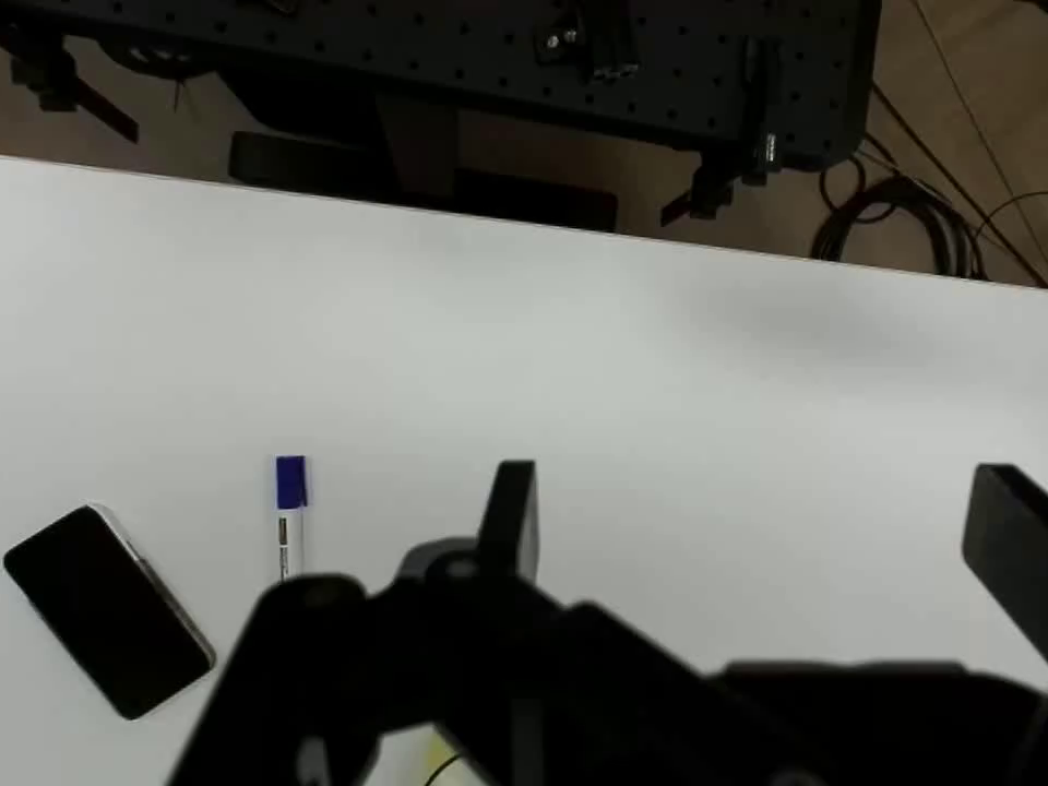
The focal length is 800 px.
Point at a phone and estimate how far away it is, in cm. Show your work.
Position in the image: (105, 604)
Edge pixels: (47, 526), (173, 695)
Size in the image = √((173 − 47)² + (695 − 526)²) = 211 px
Actual size ≈ 14.6 cm
Depth = focal length × actual size / size in the image = 800 × 14.6 / 211 = 55.4 cm
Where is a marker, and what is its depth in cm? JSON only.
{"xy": [289, 467], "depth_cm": 57.5}
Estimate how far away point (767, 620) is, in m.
0.662
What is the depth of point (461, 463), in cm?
60.8
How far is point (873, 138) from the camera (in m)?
1.446
